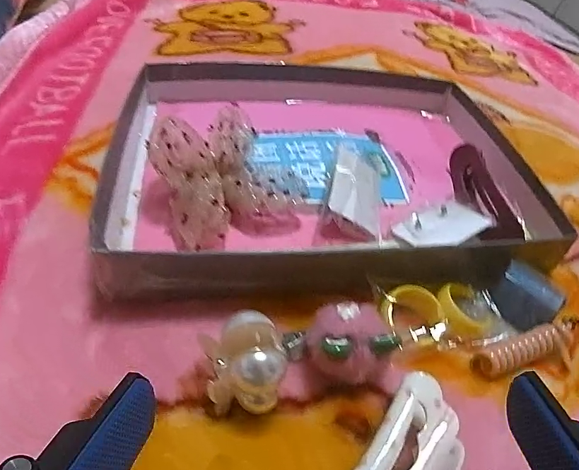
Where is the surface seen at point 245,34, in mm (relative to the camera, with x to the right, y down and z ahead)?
(-58, -251, 505)

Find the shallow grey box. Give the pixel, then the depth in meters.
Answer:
(216, 273), 0.214 meters

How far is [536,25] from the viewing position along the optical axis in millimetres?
838

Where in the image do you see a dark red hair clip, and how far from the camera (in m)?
(474, 178), 0.308 m

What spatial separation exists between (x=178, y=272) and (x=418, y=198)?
0.187 meters

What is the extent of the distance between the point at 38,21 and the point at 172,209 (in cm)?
41.3

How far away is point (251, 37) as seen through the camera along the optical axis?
19.72 inches

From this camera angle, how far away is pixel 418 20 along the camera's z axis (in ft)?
2.173

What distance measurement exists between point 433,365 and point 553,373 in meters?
0.082

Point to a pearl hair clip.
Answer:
(252, 358)

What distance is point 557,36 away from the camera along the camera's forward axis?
2.773 feet

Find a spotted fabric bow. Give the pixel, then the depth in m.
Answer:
(206,171), 0.267 m

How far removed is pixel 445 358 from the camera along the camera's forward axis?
0.216m

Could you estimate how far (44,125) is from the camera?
1.103ft

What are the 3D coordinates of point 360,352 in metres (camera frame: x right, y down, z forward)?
(0.031, 0.052, 0.186)

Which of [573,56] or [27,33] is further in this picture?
[573,56]

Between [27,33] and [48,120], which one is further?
[27,33]

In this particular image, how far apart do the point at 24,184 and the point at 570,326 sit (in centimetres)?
39.5

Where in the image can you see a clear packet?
(354,196)

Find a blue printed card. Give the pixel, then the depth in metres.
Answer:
[308,160], 0.322 metres

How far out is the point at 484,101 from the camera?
47.3cm

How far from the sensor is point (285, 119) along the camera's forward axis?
0.369 metres
